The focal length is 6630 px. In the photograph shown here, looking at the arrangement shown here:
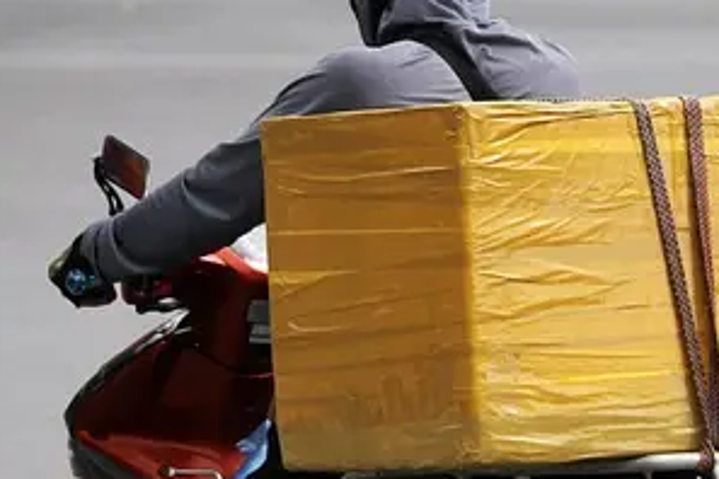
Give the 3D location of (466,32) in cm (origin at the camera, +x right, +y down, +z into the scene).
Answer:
(15, -29, 942)

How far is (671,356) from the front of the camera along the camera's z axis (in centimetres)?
868

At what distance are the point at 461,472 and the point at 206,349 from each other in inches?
63.2

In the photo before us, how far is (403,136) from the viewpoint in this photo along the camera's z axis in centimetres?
852

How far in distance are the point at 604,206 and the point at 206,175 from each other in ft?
3.60

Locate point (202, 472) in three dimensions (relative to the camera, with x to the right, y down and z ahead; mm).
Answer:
(-243, 361, 10242)

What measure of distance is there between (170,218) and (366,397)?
1029mm

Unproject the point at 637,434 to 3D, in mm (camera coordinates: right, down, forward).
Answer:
(361, 253, 8596)

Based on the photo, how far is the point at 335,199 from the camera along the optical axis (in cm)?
866

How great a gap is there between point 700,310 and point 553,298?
28 centimetres

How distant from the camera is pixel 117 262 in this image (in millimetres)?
9869

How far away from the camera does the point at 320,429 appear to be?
880 cm

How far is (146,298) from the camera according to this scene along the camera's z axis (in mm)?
10139

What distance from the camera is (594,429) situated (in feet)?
28.0

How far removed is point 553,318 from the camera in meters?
8.52

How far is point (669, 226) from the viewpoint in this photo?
8687mm

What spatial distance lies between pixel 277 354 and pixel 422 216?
1.55 ft

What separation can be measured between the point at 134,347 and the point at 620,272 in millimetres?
2088
